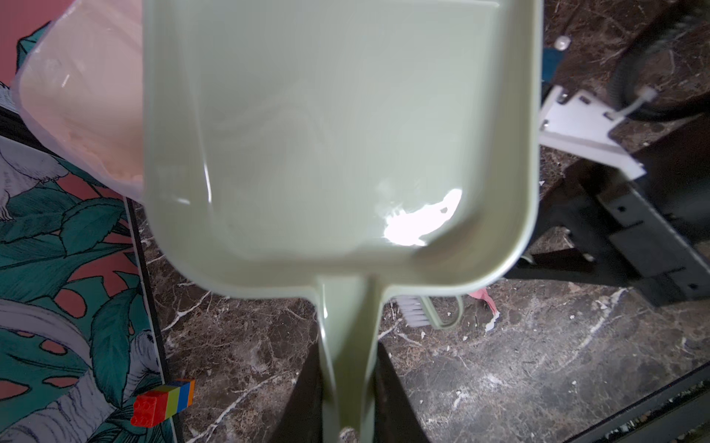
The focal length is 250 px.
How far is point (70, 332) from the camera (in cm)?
36.1
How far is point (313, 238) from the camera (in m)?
0.085
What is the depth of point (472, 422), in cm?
31.6
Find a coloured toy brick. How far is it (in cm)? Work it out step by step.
Pixel: (163, 401)
Opposite edges: (156, 387), (169, 417)
Span in pixels = √((169 - 156)² + (417 - 387)²) = 33 px
True span ≈ 4.3 cm
Distance = focal length × true span / span in pixels = 250 × 4.3 / 33 = 32.6 cm
